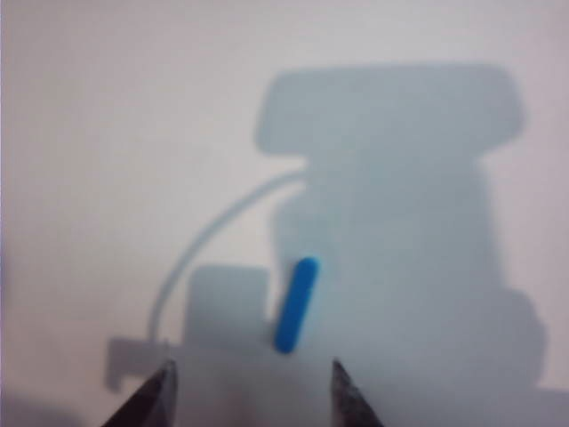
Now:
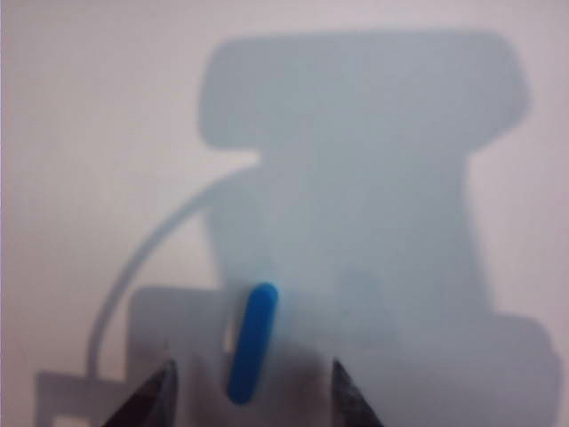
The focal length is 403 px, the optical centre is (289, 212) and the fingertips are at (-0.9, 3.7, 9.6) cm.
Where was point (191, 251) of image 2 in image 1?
[246, 234]
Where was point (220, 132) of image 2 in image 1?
[275, 143]
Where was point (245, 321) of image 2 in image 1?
[291, 286]
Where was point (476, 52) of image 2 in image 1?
[481, 80]
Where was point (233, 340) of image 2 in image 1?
[280, 303]
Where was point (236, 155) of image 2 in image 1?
[287, 160]
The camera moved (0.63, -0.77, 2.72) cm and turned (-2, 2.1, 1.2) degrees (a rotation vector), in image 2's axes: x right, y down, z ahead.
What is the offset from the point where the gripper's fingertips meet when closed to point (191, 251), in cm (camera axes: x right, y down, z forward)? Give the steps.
Same point in image 1: (246, 234)
Lens distortion: small
With the camera's turn undone = (246, 234) rotated by (2, -2.1, -1.2) degrees = (231, 221)
Parallax in x = 231 − 191 = 40 px
Pixels from centre = 231 − 289 = -58 px
Depth = (focal length × move right − pixels from centre × move ahead) ÷ parallax = (403 × 0.63 − (-58) × 2.72) ÷ 40 = (253.89 − (-157.76)) ÷ 40 = 411.65 ÷ 40 = 10.3 cm
Right of the camera = (x − centre x) × depth ÷ focal length = (191 − 289) × 10.3 ÷ 403 = -2.5 cm
Down from the camera = (y − centre y) × depth ÷ focal length = (251 − 212) × 10.3 ÷ 403 = 1.0 cm
Offset = (right, down, depth) − fingertips = (-2.5, 1.0, 10.3) − (-0.9, 3.7, 9.6) = (-1.6, -2.7, 0.7) cm
Between the fingers? no
